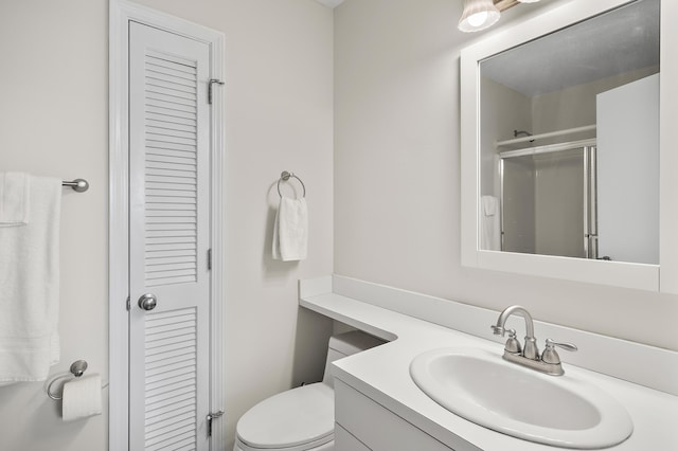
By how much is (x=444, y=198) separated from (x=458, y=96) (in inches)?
16.4

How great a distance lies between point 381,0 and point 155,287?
176cm

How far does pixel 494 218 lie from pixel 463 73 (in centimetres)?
58

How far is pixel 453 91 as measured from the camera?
1.37 m

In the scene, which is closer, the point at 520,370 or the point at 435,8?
the point at 520,370

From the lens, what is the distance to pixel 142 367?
1.38m

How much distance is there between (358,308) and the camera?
1.70 metres

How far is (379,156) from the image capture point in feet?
5.68

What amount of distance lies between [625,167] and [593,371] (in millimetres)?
602

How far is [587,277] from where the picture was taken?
3.26 feet

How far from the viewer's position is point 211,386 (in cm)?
157

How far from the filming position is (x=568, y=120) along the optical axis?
1045mm

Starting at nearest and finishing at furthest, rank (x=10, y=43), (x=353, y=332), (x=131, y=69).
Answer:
(x=10, y=43)
(x=131, y=69)
(x=353, y=332)

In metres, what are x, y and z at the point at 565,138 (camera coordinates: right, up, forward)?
(0.72, 0.28, 1.05)

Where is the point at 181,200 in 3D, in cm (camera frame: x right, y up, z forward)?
(-71, 11, 149)

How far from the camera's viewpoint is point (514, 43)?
1161mm

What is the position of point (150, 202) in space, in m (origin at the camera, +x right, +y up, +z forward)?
(-0.80, 0.10, 1.41)

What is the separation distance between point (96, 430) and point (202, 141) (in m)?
1.26

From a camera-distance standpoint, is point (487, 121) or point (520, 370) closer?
point (520, 370)

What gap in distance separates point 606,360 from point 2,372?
1.87m

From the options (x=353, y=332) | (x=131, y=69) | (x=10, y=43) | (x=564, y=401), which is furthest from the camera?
(x=353, y=332)

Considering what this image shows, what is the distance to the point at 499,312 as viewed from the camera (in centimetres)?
121

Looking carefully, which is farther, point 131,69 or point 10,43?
point 131,69
